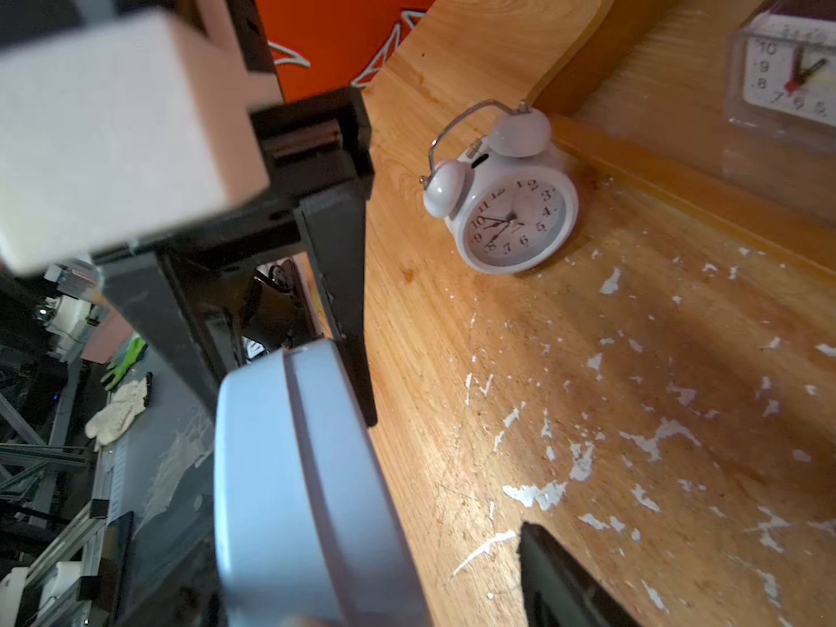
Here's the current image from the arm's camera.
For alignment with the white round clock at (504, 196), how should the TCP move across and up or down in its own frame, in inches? right 3.2 / up 2.0
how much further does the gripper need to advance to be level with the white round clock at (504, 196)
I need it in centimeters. 19.2
